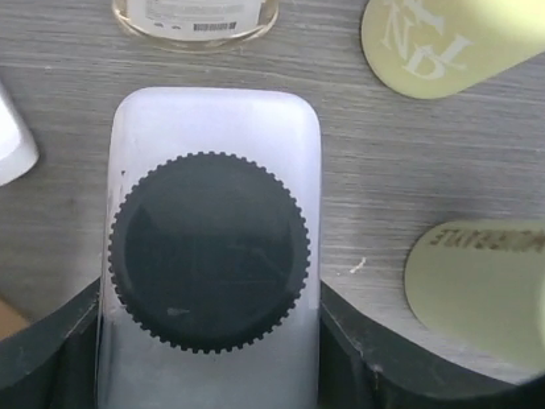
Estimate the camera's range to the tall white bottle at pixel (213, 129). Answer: Approx. 0.114 metres.
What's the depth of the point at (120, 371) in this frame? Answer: Approx. 0.102 metres.
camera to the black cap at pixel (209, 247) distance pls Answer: Approx. 0.099 metres.
